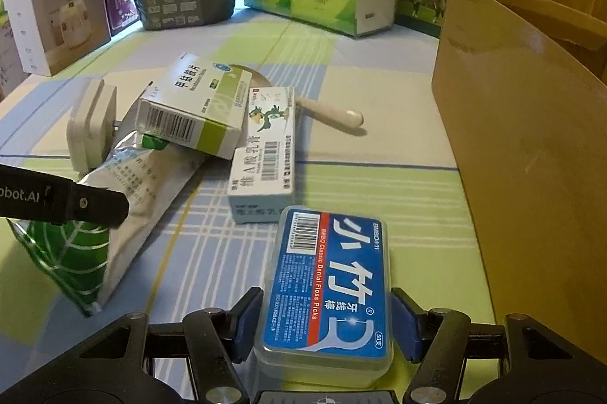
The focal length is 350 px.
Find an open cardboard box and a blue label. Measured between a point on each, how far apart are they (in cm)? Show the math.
Open cardboard box: pixel (560, 169), depth ≈ 11.3 cm
Blue label: pixel (327, 276), depth ≈ 13.1 cm
Offset across the image ≈ 9.9 cm
Depth offset = 13.1 - 11.3 = 1.8 cm
Distance = √(offset across the image² + depth offset²) = √(9.9² + 1.8²) = 10.1 cm
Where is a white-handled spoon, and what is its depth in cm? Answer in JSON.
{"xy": [331, 113], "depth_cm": 27.8}
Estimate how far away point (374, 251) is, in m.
0.141
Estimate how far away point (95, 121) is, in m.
0.211
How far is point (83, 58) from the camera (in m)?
0.416
